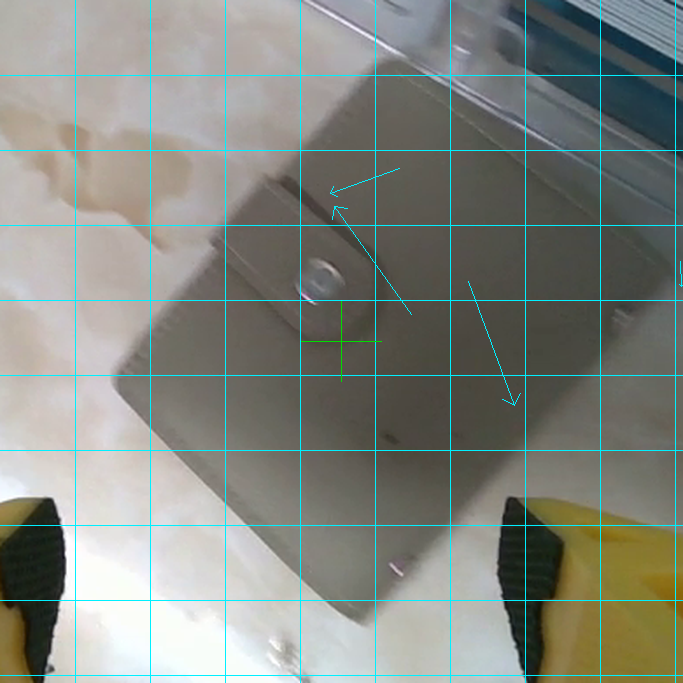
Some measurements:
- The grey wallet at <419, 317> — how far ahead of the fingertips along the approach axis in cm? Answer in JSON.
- {"estimate_cm": 7.6}
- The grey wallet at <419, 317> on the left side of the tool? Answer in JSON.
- {"estimate": false}
